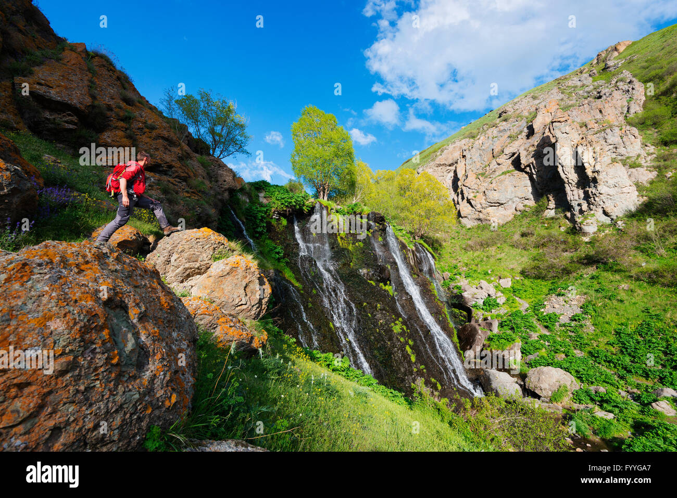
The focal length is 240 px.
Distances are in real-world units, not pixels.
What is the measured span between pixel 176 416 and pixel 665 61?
219 feet

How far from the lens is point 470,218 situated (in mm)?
39562

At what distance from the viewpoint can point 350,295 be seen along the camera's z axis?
14.0 metres

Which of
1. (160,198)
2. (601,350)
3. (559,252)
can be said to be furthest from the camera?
(559,252)

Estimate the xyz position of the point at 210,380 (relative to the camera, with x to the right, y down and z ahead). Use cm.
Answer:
(-164, 168, 306)

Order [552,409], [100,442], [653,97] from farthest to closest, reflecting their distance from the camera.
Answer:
[653,97], [552,409], [100,442]

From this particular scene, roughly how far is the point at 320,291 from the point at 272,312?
4.54 metres

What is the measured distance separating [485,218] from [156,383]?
4419 centimetres

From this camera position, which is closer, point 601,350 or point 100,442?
point 100,442

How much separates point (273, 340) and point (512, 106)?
72706 millimetres

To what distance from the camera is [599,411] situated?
11617mm

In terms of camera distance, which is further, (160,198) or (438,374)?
(438,374)

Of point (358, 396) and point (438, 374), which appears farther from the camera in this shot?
point (438, 374)

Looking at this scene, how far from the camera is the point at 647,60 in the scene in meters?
38.2

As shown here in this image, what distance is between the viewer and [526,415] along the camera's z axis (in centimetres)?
1031

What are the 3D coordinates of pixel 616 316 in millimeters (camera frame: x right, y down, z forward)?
(18939, 4579, 16297)

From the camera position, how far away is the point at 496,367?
1562 cm

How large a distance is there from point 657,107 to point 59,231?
5608 cm

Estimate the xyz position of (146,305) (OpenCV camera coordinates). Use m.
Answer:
(-2.14, 0.63, 2.67)

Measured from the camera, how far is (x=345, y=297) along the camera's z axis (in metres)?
13.7

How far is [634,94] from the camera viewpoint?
3341 cm

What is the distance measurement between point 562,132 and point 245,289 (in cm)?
3971

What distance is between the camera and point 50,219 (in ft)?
16.3
